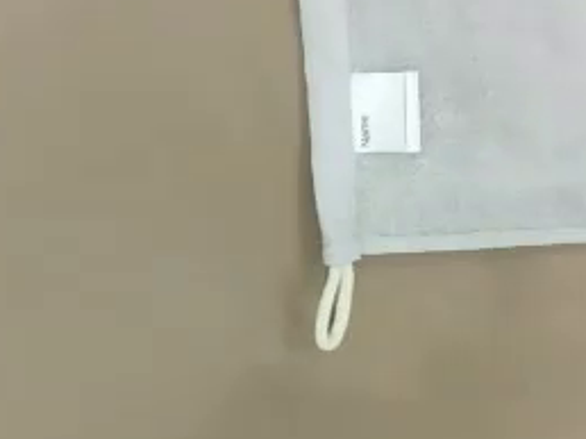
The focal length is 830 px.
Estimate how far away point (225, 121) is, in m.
0.31
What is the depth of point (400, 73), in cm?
30.3
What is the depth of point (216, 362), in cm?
33.7
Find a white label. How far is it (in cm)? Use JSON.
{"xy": [382, 98], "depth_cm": 30.6}
